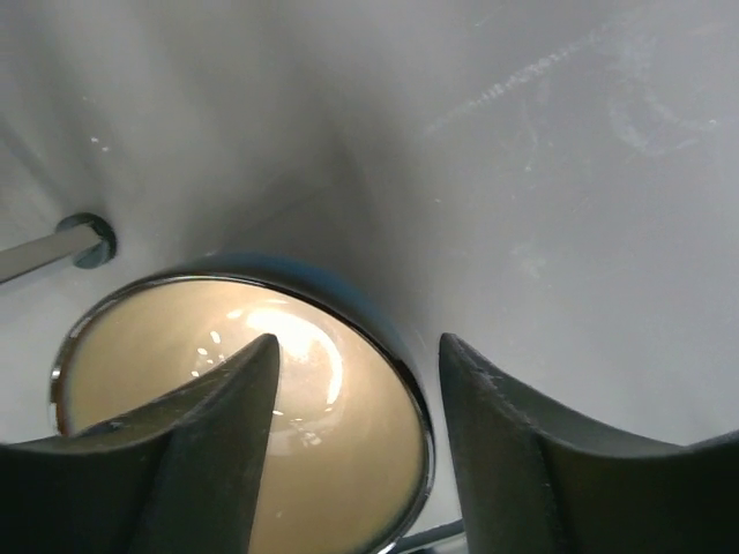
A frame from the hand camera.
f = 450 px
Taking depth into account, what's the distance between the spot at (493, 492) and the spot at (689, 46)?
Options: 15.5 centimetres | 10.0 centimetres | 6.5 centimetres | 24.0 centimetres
15.5 centimetres
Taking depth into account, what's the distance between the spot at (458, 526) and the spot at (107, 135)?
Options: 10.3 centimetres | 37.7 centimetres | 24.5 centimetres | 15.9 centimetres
24.5 centimetres
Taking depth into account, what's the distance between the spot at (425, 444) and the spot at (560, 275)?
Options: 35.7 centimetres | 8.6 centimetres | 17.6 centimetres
8.6 centimetres
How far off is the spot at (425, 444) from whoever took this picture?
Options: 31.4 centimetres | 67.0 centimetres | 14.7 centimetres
14.7 centimetres
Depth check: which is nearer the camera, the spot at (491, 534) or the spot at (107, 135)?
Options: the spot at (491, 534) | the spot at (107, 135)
the spot at (491, 534)
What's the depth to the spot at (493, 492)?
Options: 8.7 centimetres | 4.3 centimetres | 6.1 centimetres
8.7 centimetres
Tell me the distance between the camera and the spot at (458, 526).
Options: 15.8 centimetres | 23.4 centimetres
23.4 centimetres
